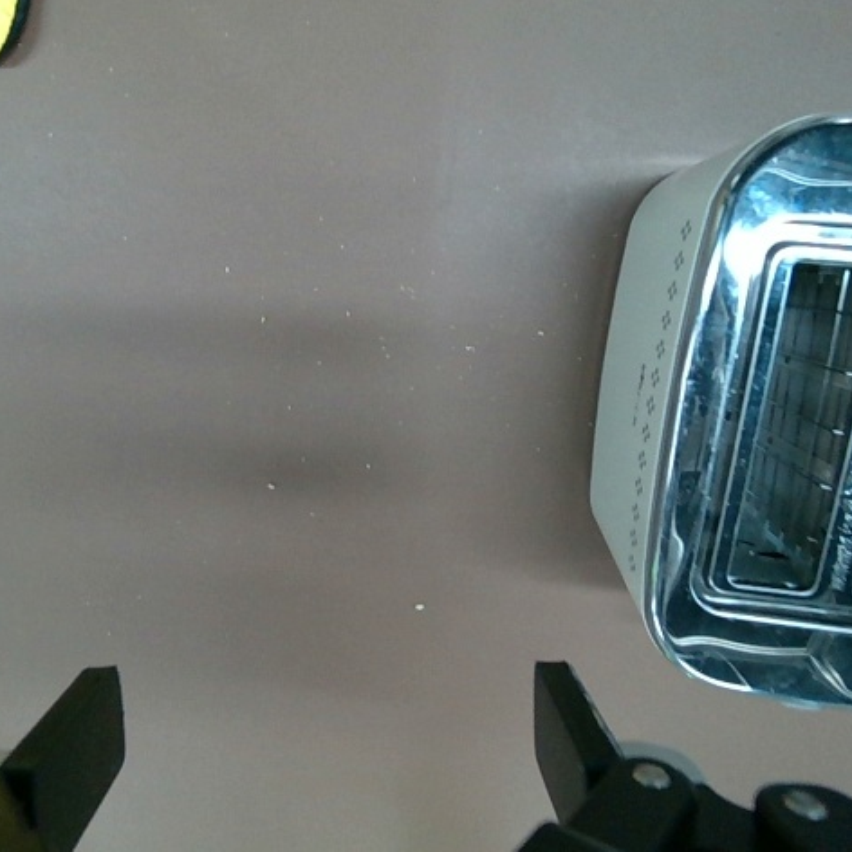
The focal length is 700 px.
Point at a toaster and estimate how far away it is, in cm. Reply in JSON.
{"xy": [769, 468], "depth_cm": 36.1}
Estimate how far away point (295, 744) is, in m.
0.56
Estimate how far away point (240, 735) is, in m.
0.57
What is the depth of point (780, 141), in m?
0.26
